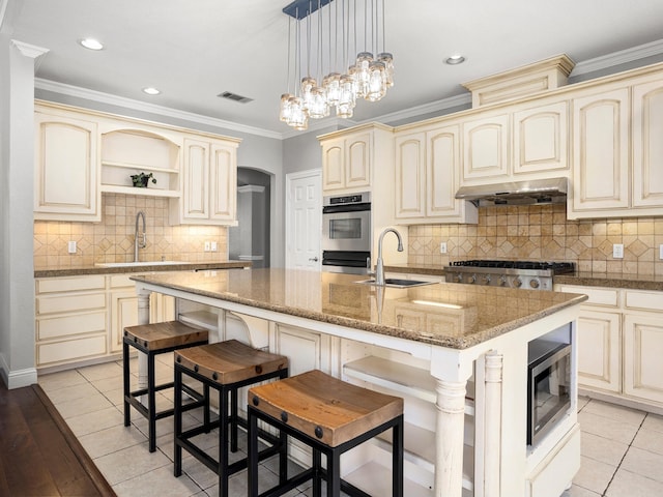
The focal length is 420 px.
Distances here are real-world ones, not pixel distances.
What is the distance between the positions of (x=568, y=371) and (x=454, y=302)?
66 centimetres

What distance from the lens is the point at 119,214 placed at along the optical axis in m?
4.61

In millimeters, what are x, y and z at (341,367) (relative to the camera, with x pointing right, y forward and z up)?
(43, 1855, -520)

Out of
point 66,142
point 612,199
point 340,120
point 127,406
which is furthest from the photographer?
point 340,120

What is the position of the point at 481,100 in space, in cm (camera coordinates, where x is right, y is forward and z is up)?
(143, 404, 141)

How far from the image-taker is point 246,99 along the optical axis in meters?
4.66

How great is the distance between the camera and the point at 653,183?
3014 millimetres

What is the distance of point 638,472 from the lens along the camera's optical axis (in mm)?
2148

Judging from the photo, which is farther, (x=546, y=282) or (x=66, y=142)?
(x=66, y=142)

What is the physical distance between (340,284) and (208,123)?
150 inches

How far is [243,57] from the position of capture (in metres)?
3.59

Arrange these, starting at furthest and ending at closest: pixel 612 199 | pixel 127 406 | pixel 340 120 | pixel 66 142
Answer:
pixel 340 120, pixel 66 142, pixel 612 199, pixel 127 406

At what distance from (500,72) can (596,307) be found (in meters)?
2.17

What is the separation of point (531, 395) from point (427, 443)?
438mm

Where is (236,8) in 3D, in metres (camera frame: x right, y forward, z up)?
(-0.63, 2.82, 1.60)

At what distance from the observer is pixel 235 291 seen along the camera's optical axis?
2.02 metres

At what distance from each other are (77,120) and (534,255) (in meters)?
4.41

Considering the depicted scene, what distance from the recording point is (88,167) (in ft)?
13.1

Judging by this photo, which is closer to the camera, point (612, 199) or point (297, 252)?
point (612, 199)

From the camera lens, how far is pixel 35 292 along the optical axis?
350 centimetres

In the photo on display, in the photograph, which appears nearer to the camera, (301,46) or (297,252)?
(301,46)

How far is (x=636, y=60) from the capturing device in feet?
11.0

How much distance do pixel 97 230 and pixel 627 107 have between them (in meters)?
4.88
